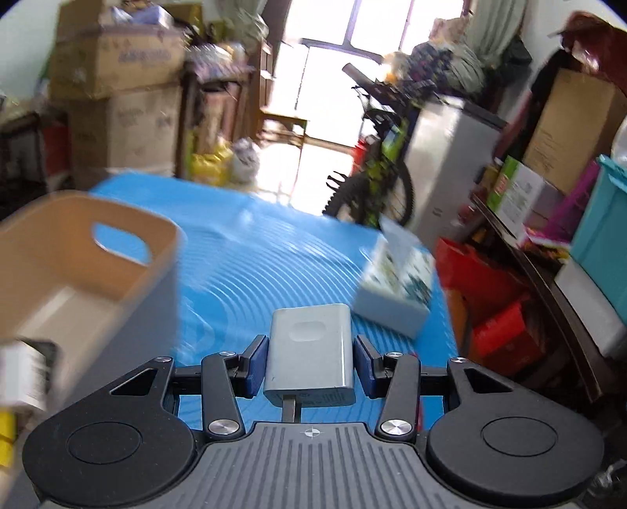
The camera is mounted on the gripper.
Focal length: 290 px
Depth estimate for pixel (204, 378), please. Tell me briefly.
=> I'd estimate 7.9 cm.
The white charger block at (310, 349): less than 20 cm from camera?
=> yes
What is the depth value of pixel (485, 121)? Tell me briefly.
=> Depth: 100.0 cm.
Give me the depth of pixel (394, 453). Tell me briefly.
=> It's 4.9 cm away.
